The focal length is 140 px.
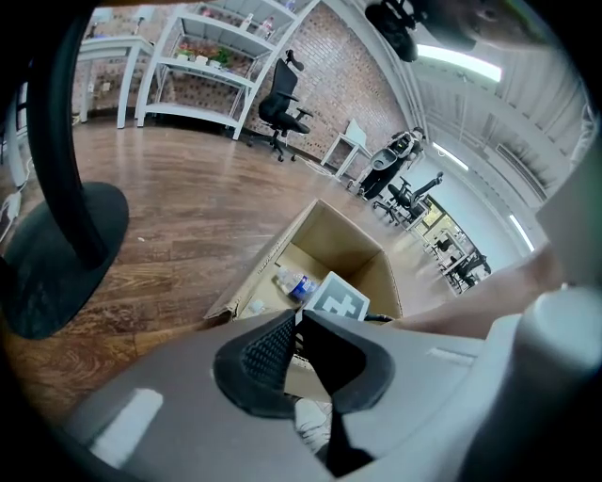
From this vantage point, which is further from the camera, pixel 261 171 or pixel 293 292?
pixel 261 171

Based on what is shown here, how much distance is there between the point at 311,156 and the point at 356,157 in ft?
4.123

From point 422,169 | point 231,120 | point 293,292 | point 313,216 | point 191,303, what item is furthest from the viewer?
point 422,169

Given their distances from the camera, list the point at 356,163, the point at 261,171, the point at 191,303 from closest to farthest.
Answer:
the point at 191,303 < the point at 261,171 < the point at 356,163

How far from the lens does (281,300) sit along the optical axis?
0.370 m

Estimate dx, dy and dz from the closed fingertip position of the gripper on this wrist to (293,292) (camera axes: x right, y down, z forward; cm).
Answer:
(-2.9, 8.8, 26.4)

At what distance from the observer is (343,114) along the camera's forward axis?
2.021 m

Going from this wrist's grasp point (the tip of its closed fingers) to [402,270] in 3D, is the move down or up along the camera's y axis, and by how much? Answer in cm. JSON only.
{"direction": "down", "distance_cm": 20.8}

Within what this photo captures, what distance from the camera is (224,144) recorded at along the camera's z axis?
1.001m

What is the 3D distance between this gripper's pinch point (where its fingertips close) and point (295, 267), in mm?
365

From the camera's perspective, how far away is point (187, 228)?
36.9 cm

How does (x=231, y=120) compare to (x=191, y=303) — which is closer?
(x=191, y=303)

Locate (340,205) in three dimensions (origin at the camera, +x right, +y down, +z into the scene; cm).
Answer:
(38.5, -33.3, 130.4)

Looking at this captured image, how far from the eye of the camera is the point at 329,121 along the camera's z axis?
205.5 centimetres

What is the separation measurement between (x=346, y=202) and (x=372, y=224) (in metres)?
0.386

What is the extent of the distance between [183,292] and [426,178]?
6.177m

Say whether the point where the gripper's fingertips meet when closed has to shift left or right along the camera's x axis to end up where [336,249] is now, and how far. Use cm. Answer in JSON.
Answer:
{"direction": "right", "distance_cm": 12.0}

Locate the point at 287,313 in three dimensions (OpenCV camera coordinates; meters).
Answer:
(-0.009, 0.052, 0.095)

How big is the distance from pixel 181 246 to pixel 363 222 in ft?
4.609

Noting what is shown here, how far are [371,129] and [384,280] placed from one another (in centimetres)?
366.6

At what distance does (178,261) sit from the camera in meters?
0.296

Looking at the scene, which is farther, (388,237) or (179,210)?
(388,237)

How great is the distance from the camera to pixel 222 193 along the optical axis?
56.1 cm

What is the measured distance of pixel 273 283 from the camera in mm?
392

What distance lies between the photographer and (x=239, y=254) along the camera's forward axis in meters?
0.411

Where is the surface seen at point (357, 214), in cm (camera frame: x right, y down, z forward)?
(60.3, -27.8, 141.9)

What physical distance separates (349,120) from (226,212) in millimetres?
3012
